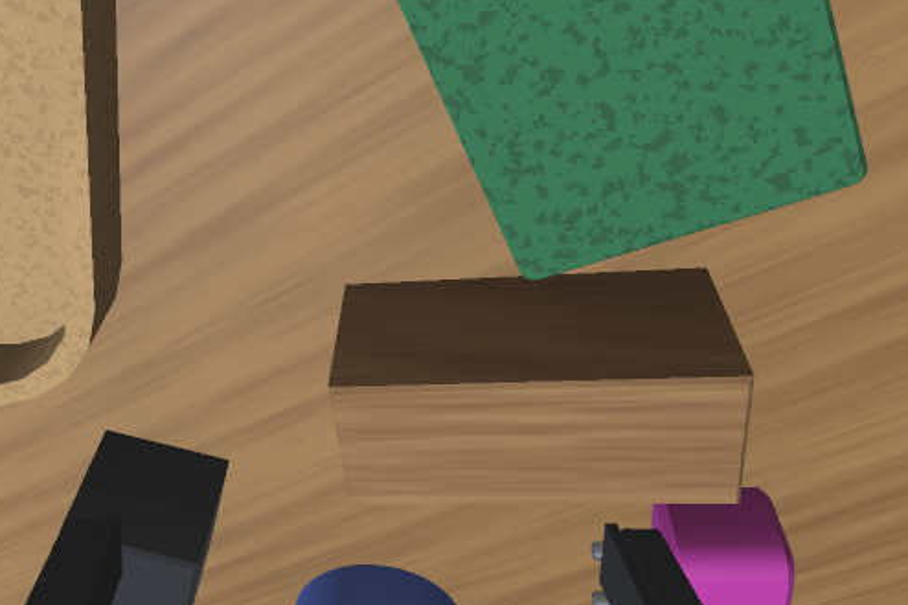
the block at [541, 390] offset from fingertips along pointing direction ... 3.3 cm
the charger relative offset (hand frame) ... 8.5 cm to the right, 4.6 cm down, 5.5 cm forward
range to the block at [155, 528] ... 21.0 cm
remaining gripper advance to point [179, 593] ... 6.4 cm
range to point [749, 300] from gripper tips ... 10.7 cm
